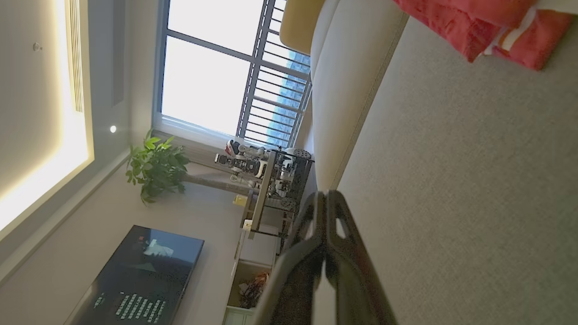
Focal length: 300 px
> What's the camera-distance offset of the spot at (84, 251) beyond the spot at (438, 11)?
2.721 m
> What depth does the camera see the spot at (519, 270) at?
0.138 m
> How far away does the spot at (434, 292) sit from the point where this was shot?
0.191 m
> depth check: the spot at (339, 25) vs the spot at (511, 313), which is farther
the spot at (339, 25)
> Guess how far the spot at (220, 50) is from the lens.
4.026 m
